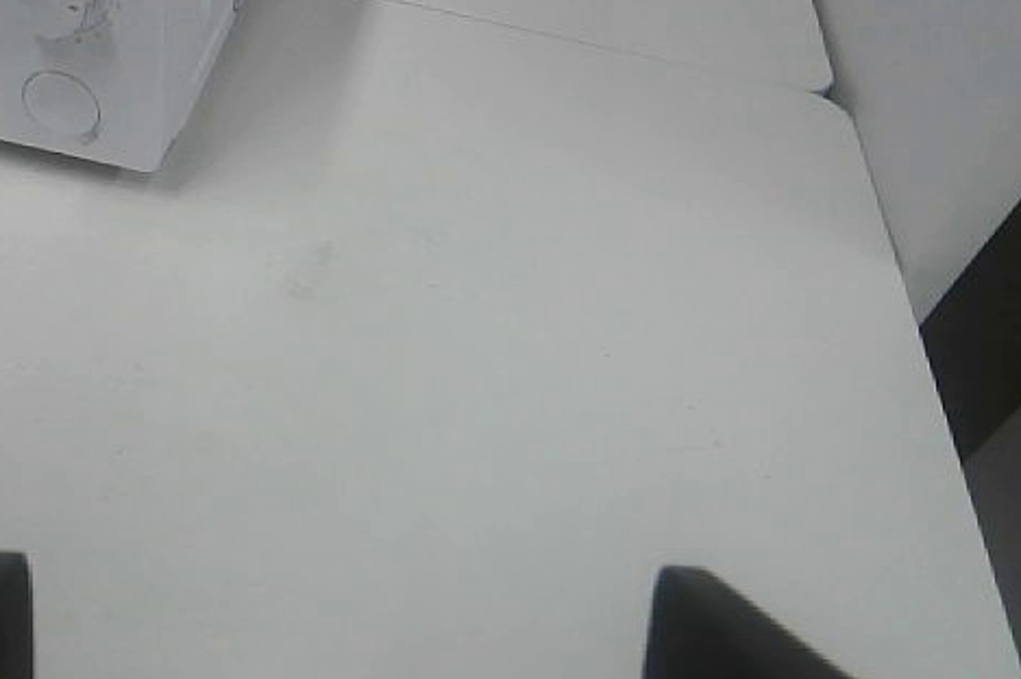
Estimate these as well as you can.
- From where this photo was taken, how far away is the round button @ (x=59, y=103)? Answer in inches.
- 19.7 inches
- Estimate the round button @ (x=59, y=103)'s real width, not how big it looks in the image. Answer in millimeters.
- 34 millimeters
